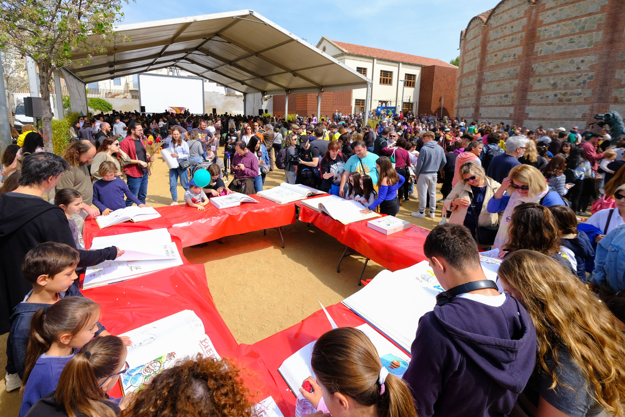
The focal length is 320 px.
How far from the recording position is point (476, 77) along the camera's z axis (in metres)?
20.8

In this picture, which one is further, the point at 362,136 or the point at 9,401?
the point at 362,136

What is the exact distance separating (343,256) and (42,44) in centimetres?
737

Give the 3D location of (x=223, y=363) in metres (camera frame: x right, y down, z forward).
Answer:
(-0.27, 0.47, 0.95)

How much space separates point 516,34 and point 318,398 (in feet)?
73.0

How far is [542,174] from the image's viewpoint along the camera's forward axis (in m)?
4.57

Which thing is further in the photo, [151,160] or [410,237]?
[151,160]

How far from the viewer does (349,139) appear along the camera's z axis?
7.55 metres

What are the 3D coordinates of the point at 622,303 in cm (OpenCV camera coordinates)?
(149, 46, 152)

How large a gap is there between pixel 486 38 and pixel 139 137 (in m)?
21.9

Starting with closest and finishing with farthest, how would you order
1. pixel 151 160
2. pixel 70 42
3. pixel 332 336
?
pixel 332 336
pixel 70 42
pixel 151 160

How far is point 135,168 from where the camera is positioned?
589 cm

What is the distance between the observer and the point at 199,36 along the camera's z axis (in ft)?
42.6

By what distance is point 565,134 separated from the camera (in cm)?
962

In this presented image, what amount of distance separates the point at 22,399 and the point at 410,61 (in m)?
37.4

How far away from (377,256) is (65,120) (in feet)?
42.0

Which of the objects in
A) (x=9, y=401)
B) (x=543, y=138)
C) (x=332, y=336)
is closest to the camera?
(x=332, y=336)

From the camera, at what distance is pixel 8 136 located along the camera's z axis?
5621mm

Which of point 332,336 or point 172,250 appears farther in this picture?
point 172,250

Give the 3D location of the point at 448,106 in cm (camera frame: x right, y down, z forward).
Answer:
(1434, -1077, 3334)

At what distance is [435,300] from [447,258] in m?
0.92

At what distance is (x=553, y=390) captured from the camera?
1.18 metres

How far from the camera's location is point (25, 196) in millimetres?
2092
